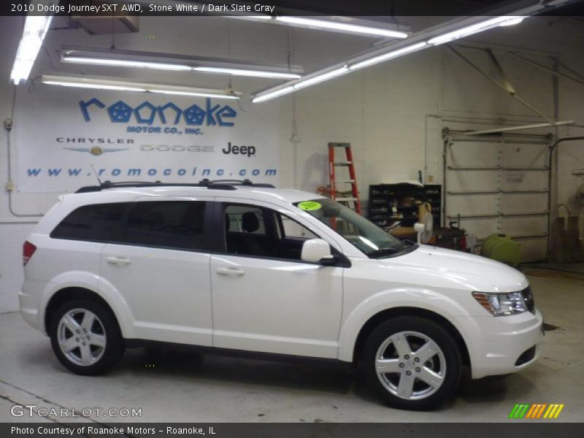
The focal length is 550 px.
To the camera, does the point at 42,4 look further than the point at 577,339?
No

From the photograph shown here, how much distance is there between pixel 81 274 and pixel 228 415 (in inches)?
74.5

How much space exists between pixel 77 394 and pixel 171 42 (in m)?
5.94

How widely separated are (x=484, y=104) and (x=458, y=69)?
41.0 inches

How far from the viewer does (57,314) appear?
503 centimetres

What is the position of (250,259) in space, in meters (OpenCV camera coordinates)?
(-0.34, 0.34, 4.55)

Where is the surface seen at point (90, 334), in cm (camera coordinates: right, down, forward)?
(-181, 104, 495)

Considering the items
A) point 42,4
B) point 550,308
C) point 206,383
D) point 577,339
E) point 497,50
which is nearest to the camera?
point 42,4

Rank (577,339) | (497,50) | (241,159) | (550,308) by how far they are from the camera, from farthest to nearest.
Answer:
(497,50) → (241,159) → (550,308) → (577,339)

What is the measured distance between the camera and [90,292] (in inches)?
195

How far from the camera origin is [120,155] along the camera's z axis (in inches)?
332

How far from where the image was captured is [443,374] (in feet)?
13.4

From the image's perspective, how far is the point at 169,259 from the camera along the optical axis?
15.5 feet

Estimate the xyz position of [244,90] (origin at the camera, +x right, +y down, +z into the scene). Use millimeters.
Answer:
(-805, -2191, 9375)

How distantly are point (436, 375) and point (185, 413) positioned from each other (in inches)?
75.9

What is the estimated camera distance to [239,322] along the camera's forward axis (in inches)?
178

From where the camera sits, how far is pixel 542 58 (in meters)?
12.5

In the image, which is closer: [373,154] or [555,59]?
[373,154]

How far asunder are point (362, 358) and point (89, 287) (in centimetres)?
249

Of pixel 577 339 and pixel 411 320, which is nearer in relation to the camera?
pixel 411 320

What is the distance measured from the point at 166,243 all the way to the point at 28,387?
1.75 meters

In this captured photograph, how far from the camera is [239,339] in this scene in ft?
14.8

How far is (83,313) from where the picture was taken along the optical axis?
16.4ft
